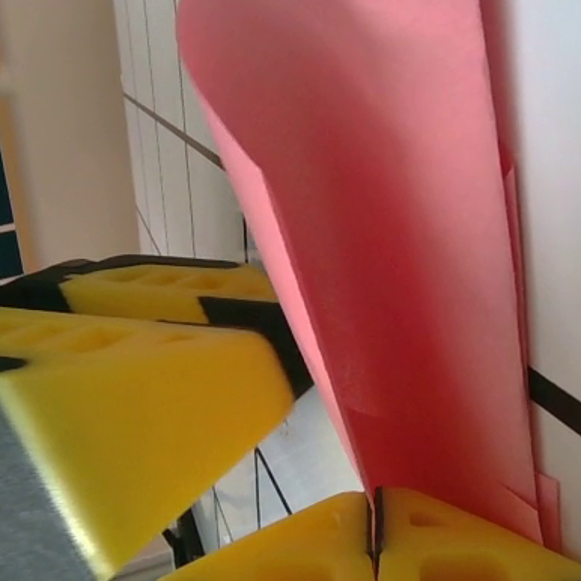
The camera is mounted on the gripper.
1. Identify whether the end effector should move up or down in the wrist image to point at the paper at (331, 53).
up
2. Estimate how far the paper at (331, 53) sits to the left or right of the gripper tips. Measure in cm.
0.7 cm left
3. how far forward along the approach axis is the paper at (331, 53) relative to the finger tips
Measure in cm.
2.6 cm
